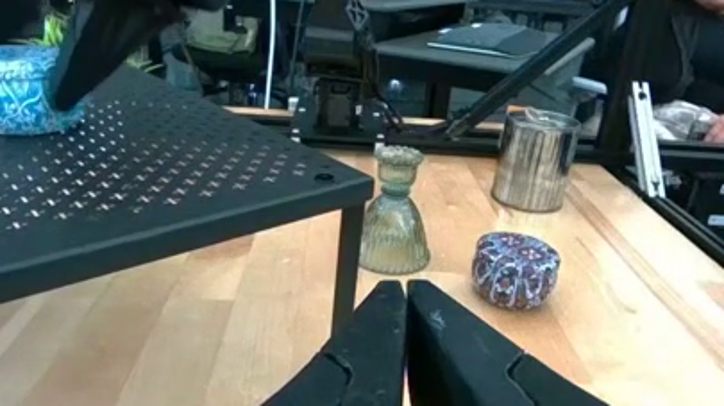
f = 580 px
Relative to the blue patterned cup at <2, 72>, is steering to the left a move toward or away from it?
Toward
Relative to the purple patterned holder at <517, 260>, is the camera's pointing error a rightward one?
No
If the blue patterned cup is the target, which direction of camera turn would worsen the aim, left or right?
Right
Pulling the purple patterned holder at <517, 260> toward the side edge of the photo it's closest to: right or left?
Right
